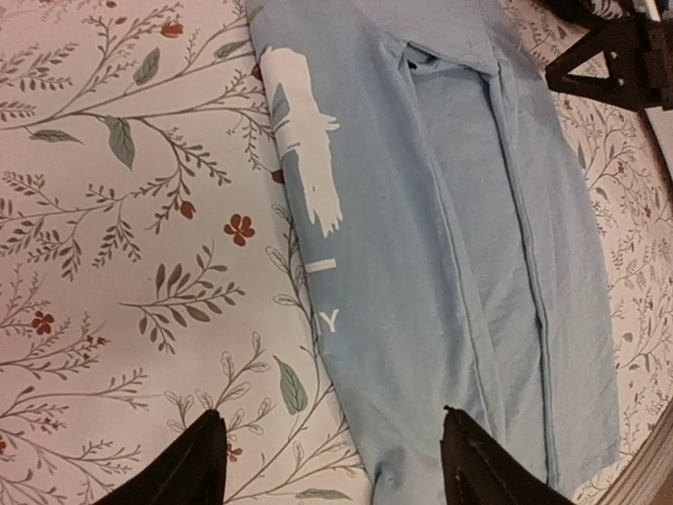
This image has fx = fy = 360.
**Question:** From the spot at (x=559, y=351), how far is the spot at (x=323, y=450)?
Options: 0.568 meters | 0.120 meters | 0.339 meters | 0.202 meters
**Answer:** 0.202 meters

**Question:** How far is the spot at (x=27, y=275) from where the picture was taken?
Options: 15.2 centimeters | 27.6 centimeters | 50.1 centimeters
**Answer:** 15.2 centimeters

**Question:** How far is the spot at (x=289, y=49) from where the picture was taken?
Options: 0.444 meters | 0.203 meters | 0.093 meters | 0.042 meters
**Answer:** 0.203 meters

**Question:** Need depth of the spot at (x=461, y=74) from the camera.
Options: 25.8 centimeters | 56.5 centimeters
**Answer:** 25.8 centimeters

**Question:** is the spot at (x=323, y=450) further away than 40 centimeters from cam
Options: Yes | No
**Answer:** No

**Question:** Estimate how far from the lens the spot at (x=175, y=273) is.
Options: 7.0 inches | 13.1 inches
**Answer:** 7.0 inches

